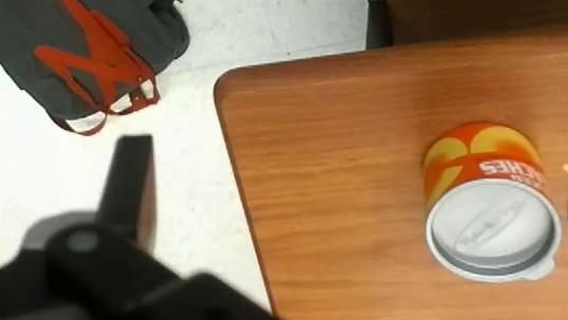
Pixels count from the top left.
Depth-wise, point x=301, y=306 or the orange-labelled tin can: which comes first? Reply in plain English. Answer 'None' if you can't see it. The nearer one is the orange-labelled tin can.
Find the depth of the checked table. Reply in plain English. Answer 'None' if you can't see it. None
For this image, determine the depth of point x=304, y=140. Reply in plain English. Maybe 48.0 cm.
